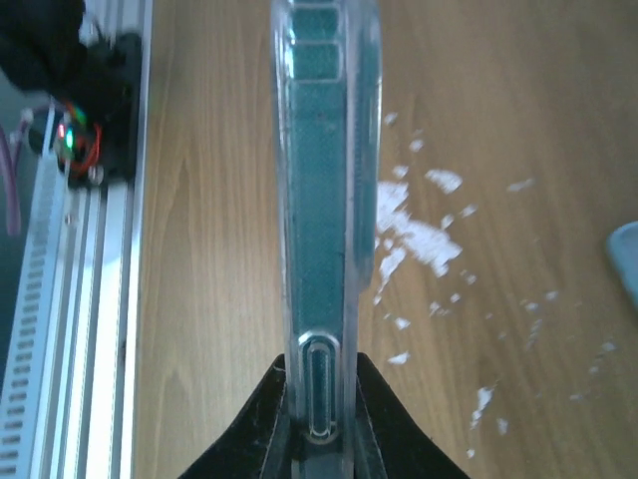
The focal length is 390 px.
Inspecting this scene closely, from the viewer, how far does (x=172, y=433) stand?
292 mm

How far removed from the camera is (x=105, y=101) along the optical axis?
38.1 centimetres

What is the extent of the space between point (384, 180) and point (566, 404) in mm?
200

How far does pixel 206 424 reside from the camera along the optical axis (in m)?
0.289

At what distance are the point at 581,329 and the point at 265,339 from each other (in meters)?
0.220

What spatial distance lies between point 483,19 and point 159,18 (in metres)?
0.361

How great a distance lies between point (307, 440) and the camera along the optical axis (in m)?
0.068

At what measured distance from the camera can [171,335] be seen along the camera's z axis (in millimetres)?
318

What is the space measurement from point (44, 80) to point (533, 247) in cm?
41.7

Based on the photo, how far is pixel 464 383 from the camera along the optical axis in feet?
0.854

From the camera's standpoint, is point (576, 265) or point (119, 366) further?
point (119, 366)

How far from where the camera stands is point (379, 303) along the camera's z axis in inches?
11.40

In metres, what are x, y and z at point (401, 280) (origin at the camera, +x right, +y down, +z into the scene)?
(0.060, 0.030, 0.292)

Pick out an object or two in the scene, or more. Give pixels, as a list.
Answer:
- clear case (325, 201)

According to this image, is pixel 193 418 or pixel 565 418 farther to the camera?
pixel 193 418

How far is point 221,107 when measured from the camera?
0.387m

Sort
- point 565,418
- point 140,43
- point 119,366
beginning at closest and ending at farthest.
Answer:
1. point 565,418
2. point 119,366
3. point 140,43

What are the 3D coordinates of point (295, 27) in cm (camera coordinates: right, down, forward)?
(-0.3, -2.6, 4.8)
